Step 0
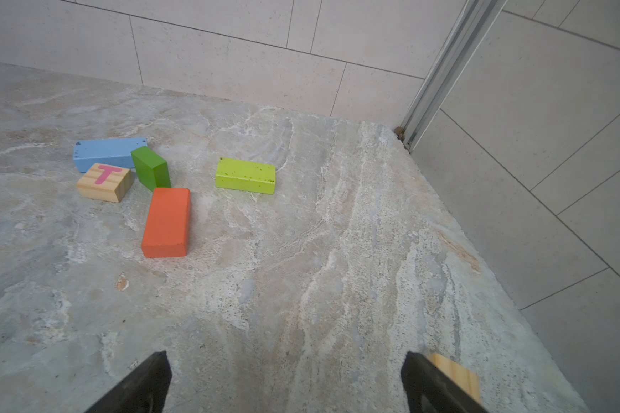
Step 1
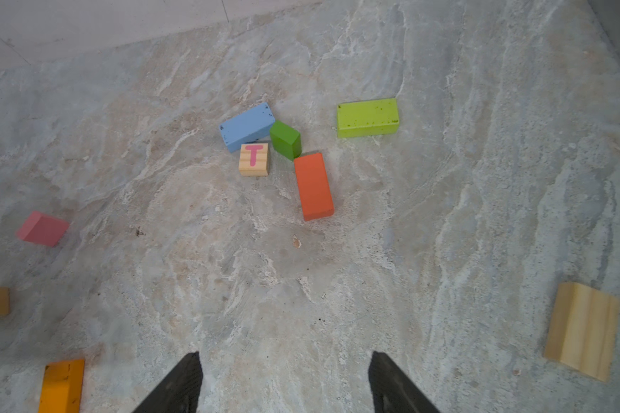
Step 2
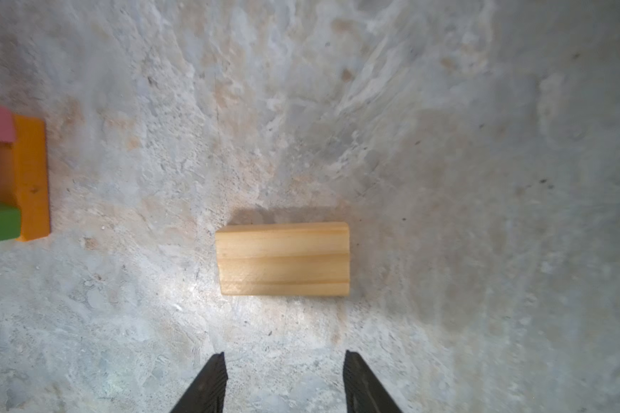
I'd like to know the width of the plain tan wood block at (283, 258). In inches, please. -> 1.2
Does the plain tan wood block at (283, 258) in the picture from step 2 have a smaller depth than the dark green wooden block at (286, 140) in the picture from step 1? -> Yes
